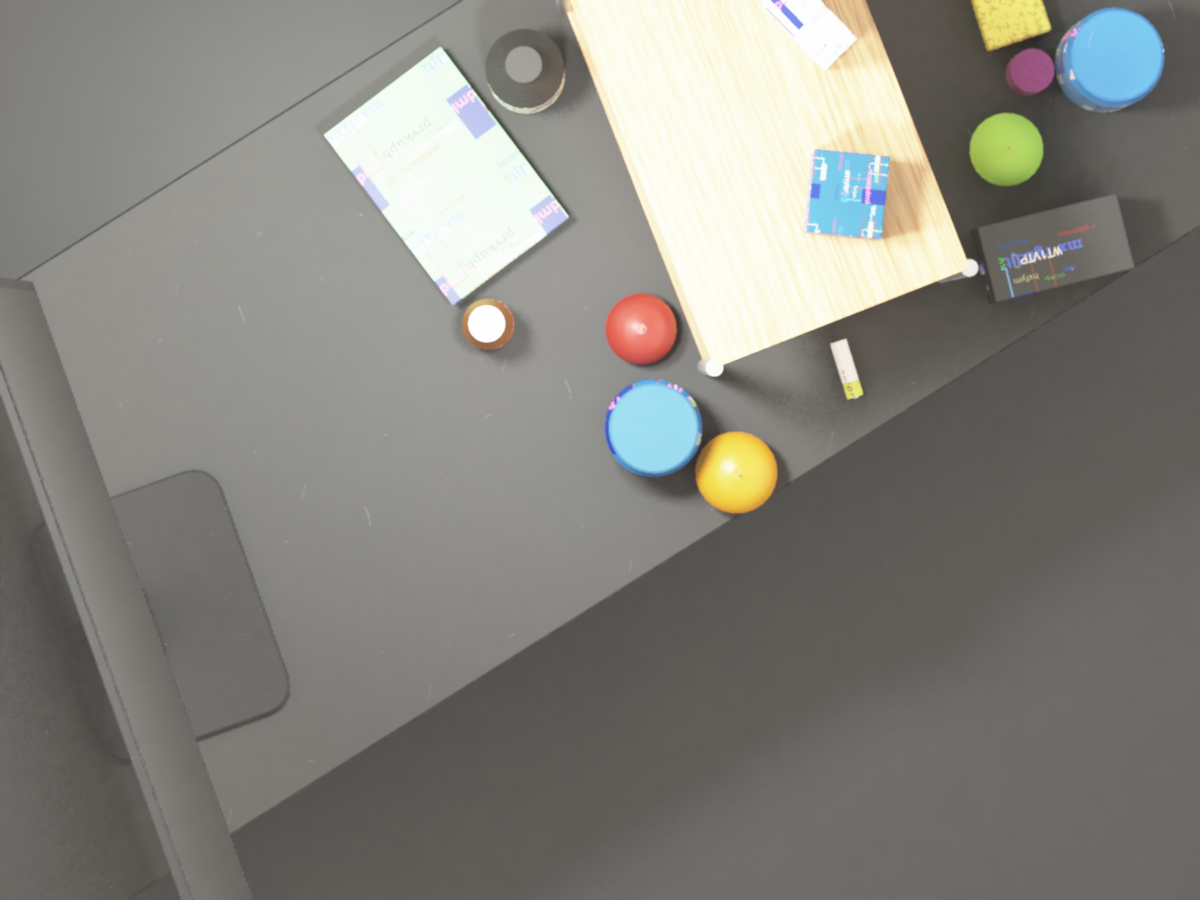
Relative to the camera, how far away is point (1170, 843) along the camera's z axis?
14.349 ft

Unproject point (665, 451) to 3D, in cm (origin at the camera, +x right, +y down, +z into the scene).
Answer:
(5.5, 0.1, 358.6)

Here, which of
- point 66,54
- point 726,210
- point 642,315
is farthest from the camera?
point 66,54

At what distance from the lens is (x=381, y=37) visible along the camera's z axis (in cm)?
435.5

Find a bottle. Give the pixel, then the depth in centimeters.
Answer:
(525, 71), 353.3 centimeters

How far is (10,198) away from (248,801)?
0.914m

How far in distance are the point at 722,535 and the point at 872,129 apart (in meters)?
1.027

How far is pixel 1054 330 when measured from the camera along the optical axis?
4.362 metres

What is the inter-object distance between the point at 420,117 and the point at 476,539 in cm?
36.4

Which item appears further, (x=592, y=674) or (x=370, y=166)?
(x=592, y=674)

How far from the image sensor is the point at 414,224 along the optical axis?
3653 millimetres

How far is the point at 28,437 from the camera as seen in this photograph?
322.1 cm

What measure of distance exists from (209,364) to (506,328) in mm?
272

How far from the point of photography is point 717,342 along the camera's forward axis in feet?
11.173

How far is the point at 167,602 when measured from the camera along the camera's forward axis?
3683 millimetres

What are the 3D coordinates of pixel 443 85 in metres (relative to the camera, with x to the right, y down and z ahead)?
(-0.133, -0.309, 3.650)

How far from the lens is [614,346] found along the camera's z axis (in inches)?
143.59

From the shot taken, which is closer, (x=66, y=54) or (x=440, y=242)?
(x=440, y=242)
